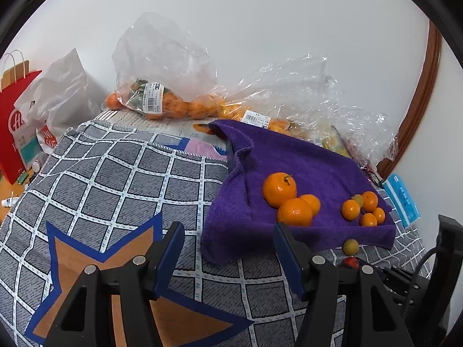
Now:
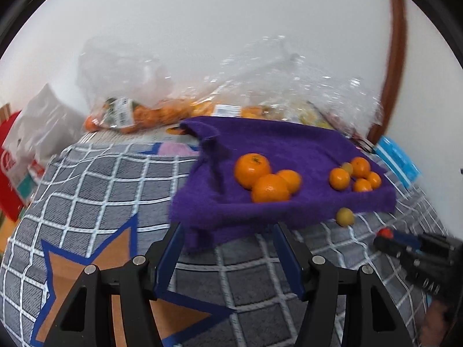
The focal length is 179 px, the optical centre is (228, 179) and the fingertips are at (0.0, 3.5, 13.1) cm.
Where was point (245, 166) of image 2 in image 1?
[275, 184]
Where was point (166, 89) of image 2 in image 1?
[205, 85]
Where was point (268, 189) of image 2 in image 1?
[294, 212]
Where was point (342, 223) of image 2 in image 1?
[347, 252]
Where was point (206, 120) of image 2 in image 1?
[238, 126]
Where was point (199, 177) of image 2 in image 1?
[234, 189]
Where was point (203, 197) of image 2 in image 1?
[238, 211]
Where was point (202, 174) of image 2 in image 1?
[236, 185]
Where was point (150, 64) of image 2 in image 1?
[197, 56]
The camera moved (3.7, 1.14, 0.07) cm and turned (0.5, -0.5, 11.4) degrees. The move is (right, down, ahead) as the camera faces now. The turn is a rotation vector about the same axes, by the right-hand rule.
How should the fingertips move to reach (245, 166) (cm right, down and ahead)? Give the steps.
Match in image 1: (275, 184)
Lens distortion: small
With the camera's turn undone = (275, 184) rotated by (-0.5, 0.5, -11.4) degrees = (277, 176)
Parallax in x = 277 − 245 = 32 px
Pixels from centre = 277 − 228 = 49 px
Depth = (focal length × move right − pixels from centre × move ahead) ÷ parallax = (179 × 3.7 − 49 × 0.07) ÷ 32 = (662.3 − 3.43) ÷ 32 = 658.87 ÷ 32 = 20.6 cm
Right of the camera = (x − centre x) × depth ÷ focal length = (245 − 228) × 20.6 ÷ 179 = 2.0 cm
Down from the camera = (y − centre y) × depth ÷ focal length = (166 − 179) × 20.6 ÷ 179 = -1.5 cm
From the fingertips = (right, down, depth) − fingertips = (2.0, -1.5, 20.6) − (0.0, 3.5, 13.1) = (2.0, -5.0, 7.5) cm
Between the fingers? no
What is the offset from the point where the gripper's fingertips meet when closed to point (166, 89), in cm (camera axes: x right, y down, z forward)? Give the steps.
Match in image 1: (205, 85)
Lens distortion: too large to triangulate
Estimated depth ≈ 24.3 cm
Right of the camera ≈ -9.9 cm
Down from the camera ≈ -14.4 cm
From the fingertips = (right, down, depth) − fingertips = (-9.9, -14.4, 24.3) − (0.0, 3.5, 13.1) = (-9.9, -17.9, 11.2) cm
Between the fingers? no
